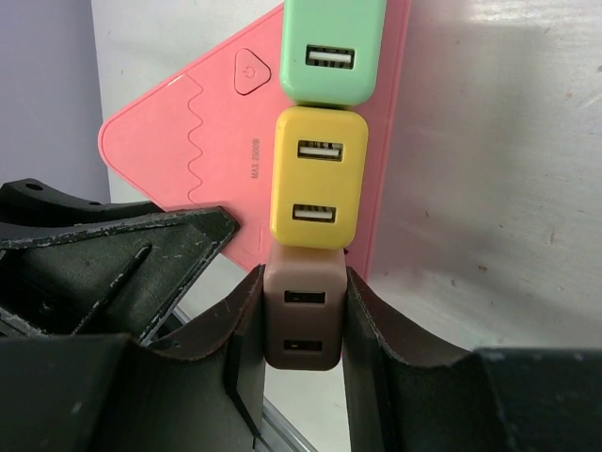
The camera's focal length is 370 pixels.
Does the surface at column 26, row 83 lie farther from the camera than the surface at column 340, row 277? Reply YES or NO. YES
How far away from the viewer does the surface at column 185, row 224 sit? approximately 14.7 cm
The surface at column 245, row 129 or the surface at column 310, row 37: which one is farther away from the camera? the surface at column 245, row 129
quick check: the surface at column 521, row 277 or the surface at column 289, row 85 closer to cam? the surface at column 289, row 85
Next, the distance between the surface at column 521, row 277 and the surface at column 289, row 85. approximately 11.7 cm
